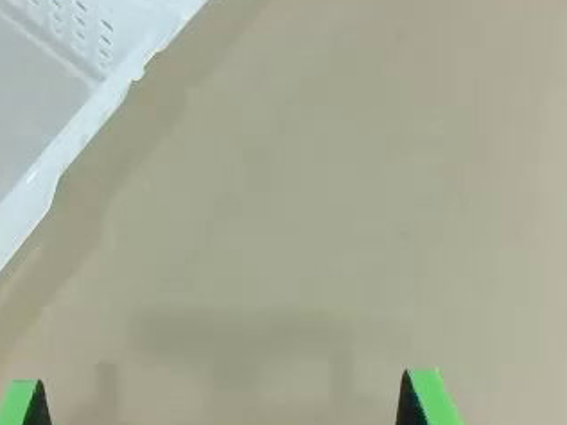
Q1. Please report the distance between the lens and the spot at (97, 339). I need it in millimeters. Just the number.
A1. 249

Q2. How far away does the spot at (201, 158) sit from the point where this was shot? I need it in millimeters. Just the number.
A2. 270

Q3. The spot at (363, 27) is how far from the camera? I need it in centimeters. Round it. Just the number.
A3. 30

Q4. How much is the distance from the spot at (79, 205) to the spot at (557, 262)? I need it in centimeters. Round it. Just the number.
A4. 23

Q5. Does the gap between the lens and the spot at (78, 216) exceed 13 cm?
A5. Yes

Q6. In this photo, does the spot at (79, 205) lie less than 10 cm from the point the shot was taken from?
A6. No

